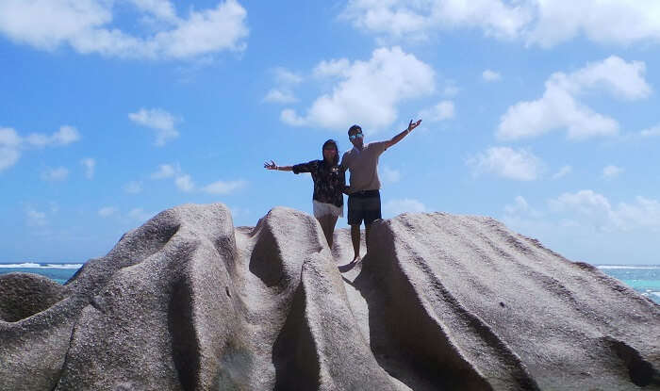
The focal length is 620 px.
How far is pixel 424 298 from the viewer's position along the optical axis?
5707 mm

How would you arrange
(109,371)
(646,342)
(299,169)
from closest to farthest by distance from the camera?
(109,371) → (646,342) → (299,169)

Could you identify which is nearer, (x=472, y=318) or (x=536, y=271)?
(x=472, y=318)

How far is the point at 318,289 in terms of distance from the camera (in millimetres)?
5215

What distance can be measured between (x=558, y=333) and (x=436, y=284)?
1.44 m

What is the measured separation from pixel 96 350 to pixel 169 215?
194 cm

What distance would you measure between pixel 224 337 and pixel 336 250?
11.3ft

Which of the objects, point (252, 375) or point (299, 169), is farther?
point (299, 169)

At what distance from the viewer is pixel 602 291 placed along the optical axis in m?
7.15

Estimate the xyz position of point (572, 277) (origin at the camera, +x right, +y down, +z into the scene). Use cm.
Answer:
(287, 97, 737)

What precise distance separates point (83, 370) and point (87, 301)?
110 cm

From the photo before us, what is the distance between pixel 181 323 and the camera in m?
4.55

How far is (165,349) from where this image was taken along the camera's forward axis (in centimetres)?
444

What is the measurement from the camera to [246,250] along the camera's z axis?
6730mm

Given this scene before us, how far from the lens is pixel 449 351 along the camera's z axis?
5.22 metres

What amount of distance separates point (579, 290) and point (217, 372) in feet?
14.8

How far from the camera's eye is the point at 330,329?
15.9 ft

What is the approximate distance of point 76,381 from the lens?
13.6ft

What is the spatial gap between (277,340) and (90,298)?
62.2 inches

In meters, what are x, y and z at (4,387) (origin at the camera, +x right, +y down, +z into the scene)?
(-2.34, 1.38, 4.47)

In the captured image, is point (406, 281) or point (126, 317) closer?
point (126, 317)

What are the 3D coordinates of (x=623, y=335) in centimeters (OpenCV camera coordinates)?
(304, 145, 645)

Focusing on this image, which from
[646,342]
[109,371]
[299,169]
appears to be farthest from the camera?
[299,169]
